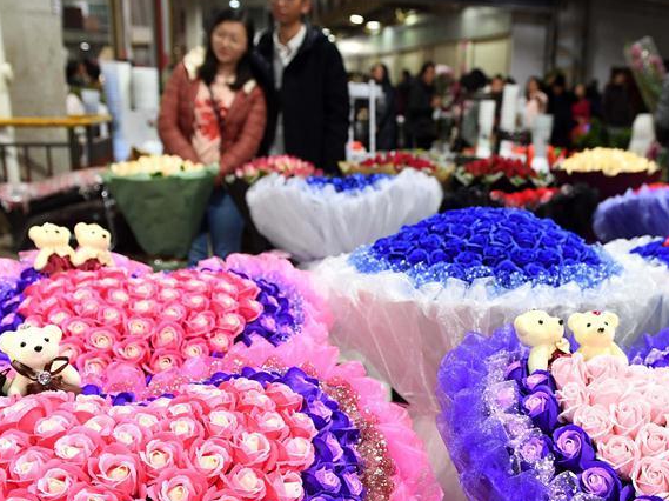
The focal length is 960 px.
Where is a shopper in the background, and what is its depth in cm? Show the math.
Position in the image: (215, 121)
Edge pixels: (208, 255), (222, 11)
Size in the image = √((222 - 208)² + (255 - 11)²) = 244 px
Physical size ≈ 92.1 cm
Distance = focal length × physical size / size in the image = 960 × 92.1 / 244 = 362.4 cm
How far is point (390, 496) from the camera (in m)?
1.559
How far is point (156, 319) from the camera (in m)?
1.944
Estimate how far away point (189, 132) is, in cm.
364.6
